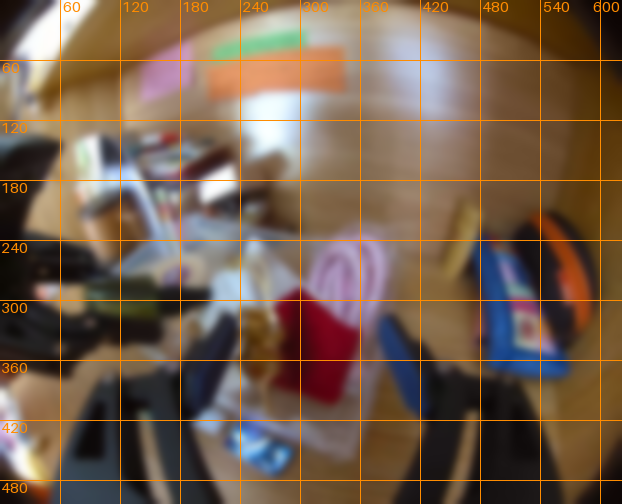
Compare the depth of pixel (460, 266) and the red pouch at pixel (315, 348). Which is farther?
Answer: pixel (460, 266)
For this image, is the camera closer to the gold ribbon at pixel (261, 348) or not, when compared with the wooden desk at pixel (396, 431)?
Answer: yes
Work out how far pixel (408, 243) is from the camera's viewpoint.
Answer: 12.8 inches
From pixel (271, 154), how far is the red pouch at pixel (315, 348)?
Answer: 11.0 inches
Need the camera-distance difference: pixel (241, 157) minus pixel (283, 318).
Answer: 8.1 inches
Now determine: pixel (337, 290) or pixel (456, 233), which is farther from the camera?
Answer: pixel (456, 233)
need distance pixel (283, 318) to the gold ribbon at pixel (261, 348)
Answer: 0.8 inches
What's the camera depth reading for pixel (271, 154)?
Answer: 12.5 inches
